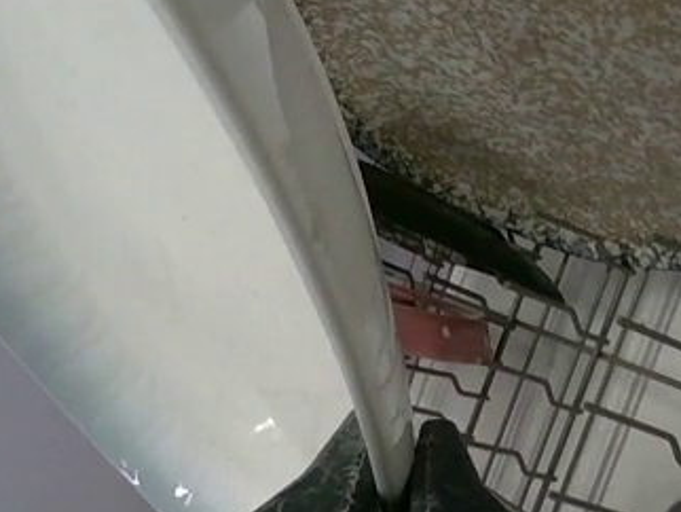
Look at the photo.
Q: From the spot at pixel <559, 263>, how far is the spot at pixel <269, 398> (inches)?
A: 15.0
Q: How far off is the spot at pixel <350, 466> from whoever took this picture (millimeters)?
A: 112
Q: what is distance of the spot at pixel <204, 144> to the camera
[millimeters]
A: 169
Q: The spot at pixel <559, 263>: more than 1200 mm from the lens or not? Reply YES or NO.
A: NO
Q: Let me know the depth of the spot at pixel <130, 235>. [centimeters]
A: 20.0
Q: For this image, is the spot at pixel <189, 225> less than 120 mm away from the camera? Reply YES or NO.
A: NO
